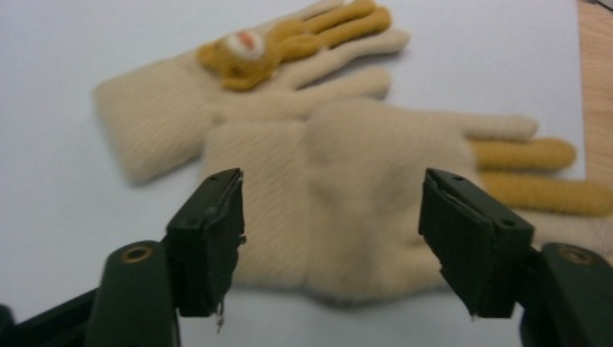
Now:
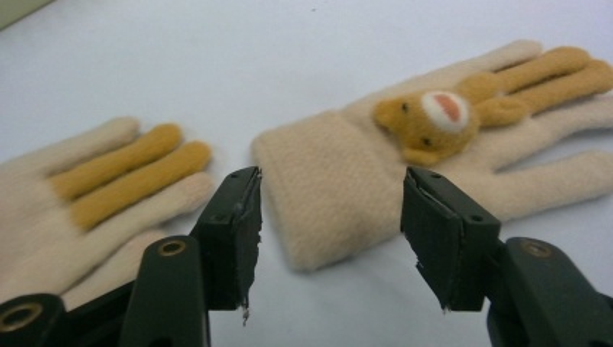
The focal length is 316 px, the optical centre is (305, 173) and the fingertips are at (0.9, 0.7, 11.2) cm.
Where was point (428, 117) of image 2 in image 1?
[230, 50]
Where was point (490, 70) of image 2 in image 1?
[301, 18]
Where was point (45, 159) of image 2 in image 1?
out of view
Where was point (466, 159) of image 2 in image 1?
[274, 84]
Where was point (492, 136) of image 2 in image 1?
[294, 64]
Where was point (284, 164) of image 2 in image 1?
[117, 100]
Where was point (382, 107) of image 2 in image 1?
[203, 51]
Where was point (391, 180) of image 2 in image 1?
[205, 101]
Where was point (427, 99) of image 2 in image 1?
[230, 36]
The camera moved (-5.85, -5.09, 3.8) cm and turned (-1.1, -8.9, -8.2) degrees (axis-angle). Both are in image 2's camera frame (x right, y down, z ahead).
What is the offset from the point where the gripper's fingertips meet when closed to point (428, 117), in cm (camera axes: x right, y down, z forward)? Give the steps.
In image 1: (230, 50)
Lens distortion: small
With the camera's turn undone = (230, 50) rotated by (1.1, 8.9, 8.2) degrees = (298, 40)
Parallax in x = 298 − 428 = -130 px
Pixels from centre = 298 − 305 = -7 px
Depth = (focal length × move right − pixels from centre × move ahead) / parallax = (316 × (-5.85) − (-7) × 3.8) / (-130) = (-1848.6 − (-26.6)) / (-130) = -1822 / (-130) = 14.0 cm
Right of the camera = (x − centre x) × depth / focal length = (428 − 305) × 14.0 / 316 = 5.4 cm
Down from the camera = (y − centre y) × depth / focal length = (117 − 173) × 14.0 / 316 = -2.5 cm
Offset = (right, down, depth) − fingertips = (5.4, -2.5, 14.0) − (0.9, 0.7, 11.2) = (4.5, -3.2, 2.8) cm
Would the fingertips close on that exact spot? no
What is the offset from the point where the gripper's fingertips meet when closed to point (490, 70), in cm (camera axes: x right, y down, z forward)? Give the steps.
In image 1: (301, 18)
Lens distortion: small
With the camera's turn undone = (301, 18) rotated by (1.1, 8.9, 8.2) degrees = (374, 12)
Parallax in x = 374 − 490 = -116 px
Pixels from centre = 374 − 305 = 69 px
Depth = (focal length × move right − pixels from centre × move ahead) / parallax = (316 × (-5.85) − 69 × 3.8) / (-116) = (-1848.6 − 262.2) / (-116) = -2110.8 / (-116) = 18.2 cm
Right of the camera ≈ 10.8 cm
Down from the camera ≈ -6.0 cm
Offset = (right, down, depth) − fingertips = (10.8, -6.0, 18.2) − (0.9, 0.7, 11.2) = (9.9, -6.7, 7.0) cm
Would the fingertips close on that exact spot? no
